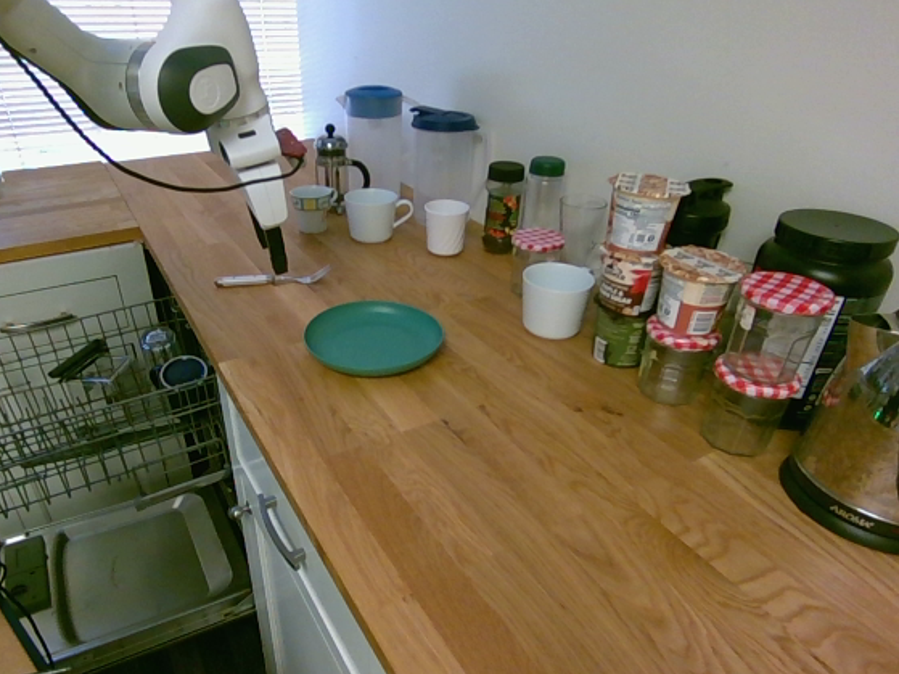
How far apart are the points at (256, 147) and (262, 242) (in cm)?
22.0
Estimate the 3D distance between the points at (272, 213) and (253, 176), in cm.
4.9
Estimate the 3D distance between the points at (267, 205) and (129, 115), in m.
0.177
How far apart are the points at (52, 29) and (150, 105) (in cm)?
11.5
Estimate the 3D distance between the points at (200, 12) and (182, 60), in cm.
7.1
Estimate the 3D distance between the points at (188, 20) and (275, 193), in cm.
20.1
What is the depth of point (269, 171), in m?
0.753
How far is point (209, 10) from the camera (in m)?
0.672
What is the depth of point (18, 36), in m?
0.601
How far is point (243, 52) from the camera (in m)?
0.714
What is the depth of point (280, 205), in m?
0.773
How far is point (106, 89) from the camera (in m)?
0.676
